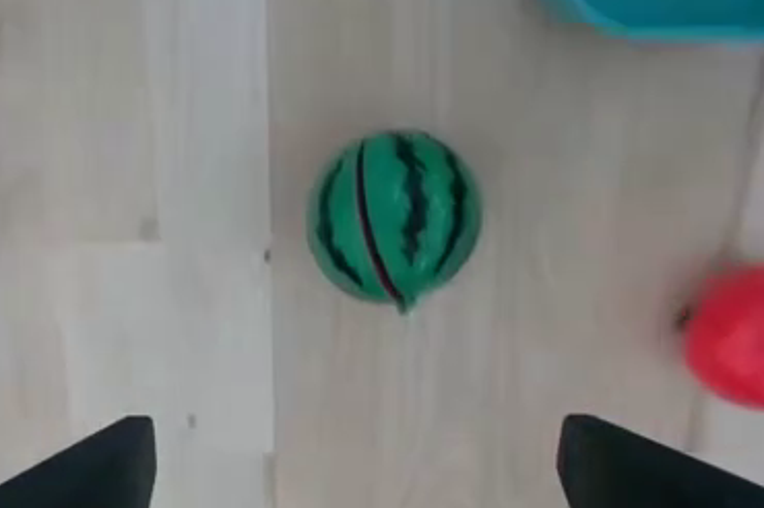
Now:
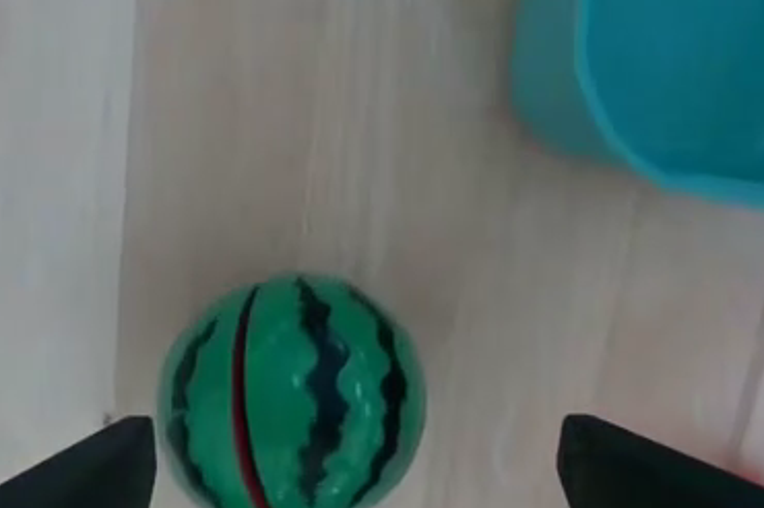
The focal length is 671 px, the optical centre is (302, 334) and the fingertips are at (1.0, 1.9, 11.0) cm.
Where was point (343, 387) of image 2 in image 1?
[425, 191]
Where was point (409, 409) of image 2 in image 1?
[469, 204]
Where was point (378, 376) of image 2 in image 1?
[447, 183]
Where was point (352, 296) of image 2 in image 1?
[427, 138]
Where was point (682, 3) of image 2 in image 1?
out of view
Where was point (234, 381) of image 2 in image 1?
[358, 193]
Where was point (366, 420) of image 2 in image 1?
[442, 214]
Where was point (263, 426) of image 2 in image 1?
[378, 218]
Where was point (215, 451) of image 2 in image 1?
[351, 239]
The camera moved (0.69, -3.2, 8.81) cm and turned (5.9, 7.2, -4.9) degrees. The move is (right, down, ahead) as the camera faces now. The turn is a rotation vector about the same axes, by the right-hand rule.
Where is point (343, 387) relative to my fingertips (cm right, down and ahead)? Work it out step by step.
Same point in image 1: (425, 191)
Lens distortion: small
Corrected for the turn = (425, 191) rotated by (-5.9, -7.2, 4.9) degrees = (347, 271)
Shift in y = 271 - 387 = -116 px
Pixels from centre = 271 - 334 = -63 px
Depth = (focal length * move down - pixels from centre * move ahead) / shift = (671 * (-3.2) - (-63) * 8.81) / (-116) = (-2147.2 - (-555.03)) / (-116) = -1592.17 / (-116) = 13.7 cm
Right of the camera = (x - centre x) * depth / focal length = (343 - 302) * 13.7 / 671 = 0.8 cm
Down from the camera = (y - centre y) * depth / focal length = (387 - 334) * 13.7 / 671 = 1.1 cm
Offset = (right, down, depth) - fingertips = (0.8, 1.1, 13.7) - (1.0, 1.9, 11.0) = (-0.2, -0.8, 2.7) cm
Between the fingers? no
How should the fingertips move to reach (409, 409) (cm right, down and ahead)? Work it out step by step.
Same point in image 1: (469, 204)
Lens distortion: small
Corrected for the turn = (469, 204) rotated by (-5.9, -7.2, 4.9) degrees = (387, 287)
Shift in y = 287 - 409 = -122 px
Pixels from centre = 287 - 334 = -47 px
Depth = (focal length * move down - pixels from centre * move ahead) / shift = (671 * (-3.2) - (-47) * 8.81) / (-122) = (-2147.2 - (-414.07)) / (-122) = -1733.13 / (-122) = 14.2 cm
Right of the camera = (x - centre x) * depth / focal length = (409 - 302) * 14.2 / 671 = 2.3 cm
Down from the camera = (y - centre y) * depth / focal length = (409 - 334) * 14.2 / 671 = 1.6 cm
Offset = (right, down, depth) - fingertips = (2.3, 1.6, 14.2) - (1.0, 1.9, 11.0) = (1.3, -0.3, 3.2) cm
Between the fingers? no
